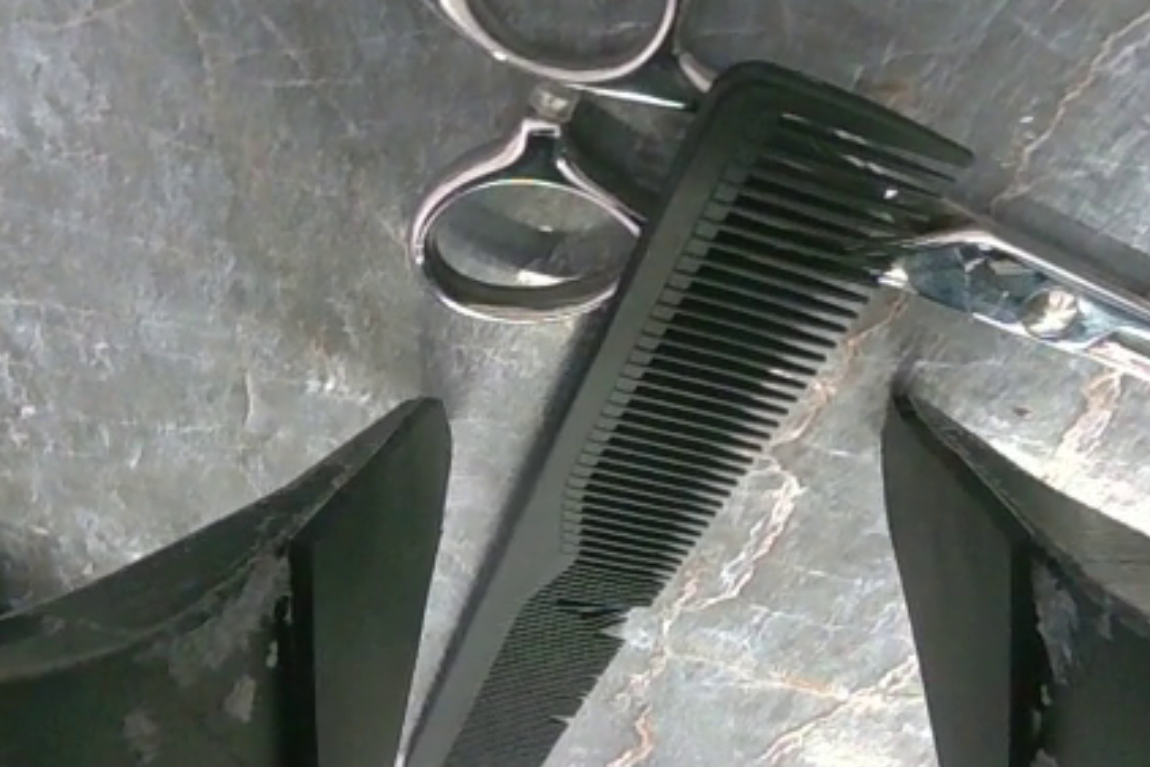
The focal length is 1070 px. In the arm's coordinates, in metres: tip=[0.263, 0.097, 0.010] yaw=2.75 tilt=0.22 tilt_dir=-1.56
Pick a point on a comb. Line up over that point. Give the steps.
Comb: pixel (803, 180)
Where the gripper would land: (666, 420)
Offset right in the image ~ 0.017 m
Offset up in the image ~ 0.044 m
Image right, in the arm's axes = (cos(yaw), sin(yaw)) = (cos(2.75), sin(2.75)) = (-0.924, 0.382)
Image up, in the arm's axes = (-sin(yaw), cos(yaw)) = (-0.382, -0.924)
Move = offset right * image right + offset up * image up = 0.017 * (-0.924, 0.382) + 0.044 * (-0.382, -0.924) = (-0.033, -0.034) m
Goal = tip + move = (0.263, 0.097) + (-0.033, -0.034) = (0.230, 0.063) m
Length of the move = sqrt((-0.033)**2 + (-0.034)**2) = 0.047 m
Lined up before moving (within 0.02 m)? 0.047 >= 0.02, so no
